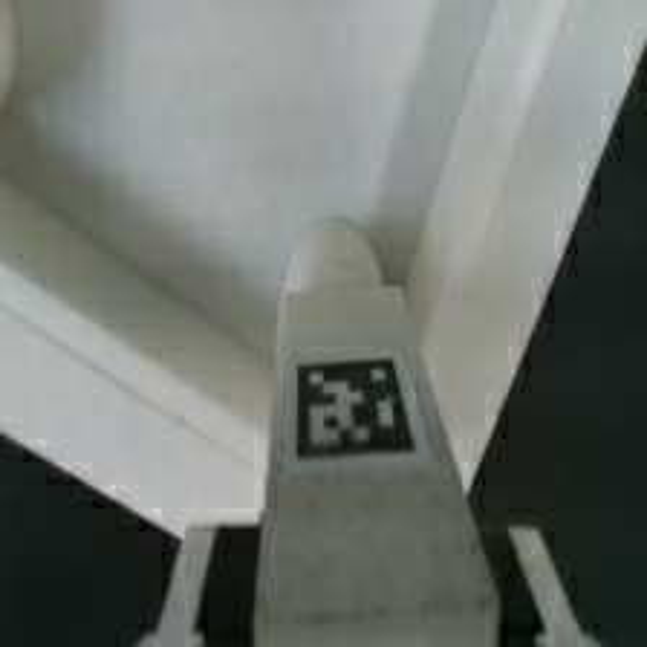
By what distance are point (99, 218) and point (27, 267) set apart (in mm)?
24

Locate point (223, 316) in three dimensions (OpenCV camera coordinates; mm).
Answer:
(-33, 0, 145)

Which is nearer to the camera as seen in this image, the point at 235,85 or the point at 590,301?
the point at 235,85

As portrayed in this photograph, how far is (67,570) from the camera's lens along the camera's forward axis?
0.537 feet

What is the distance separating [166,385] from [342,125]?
0.065 meters

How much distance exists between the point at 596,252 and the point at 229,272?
12.1 centimetres

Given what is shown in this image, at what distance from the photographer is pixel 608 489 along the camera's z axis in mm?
177

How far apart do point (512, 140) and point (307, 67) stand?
0.057 m

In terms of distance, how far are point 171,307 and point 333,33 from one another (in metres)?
0.066

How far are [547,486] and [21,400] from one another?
174mm

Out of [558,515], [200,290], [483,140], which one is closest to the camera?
[483,140]

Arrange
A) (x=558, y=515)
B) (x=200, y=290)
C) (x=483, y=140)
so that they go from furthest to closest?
(x=558, y=515) → (x=200, y=290) → (x=483, y=140)

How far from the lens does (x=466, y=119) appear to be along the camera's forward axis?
13.2cm

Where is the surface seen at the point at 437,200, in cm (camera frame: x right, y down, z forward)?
(3.3, -2.0, 13.9)

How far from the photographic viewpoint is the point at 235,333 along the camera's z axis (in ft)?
0.482

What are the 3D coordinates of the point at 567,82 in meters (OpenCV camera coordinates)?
(0.059, -0.033, 0.112)

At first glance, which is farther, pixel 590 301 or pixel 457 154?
pixel 590 301

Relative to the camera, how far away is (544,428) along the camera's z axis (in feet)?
0.551

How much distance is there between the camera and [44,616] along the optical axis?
0.168m

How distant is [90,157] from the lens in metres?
0.132

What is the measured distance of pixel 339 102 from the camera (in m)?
0.134

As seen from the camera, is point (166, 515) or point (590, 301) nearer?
point (166, 515)

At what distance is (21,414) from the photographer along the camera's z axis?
12.1cm
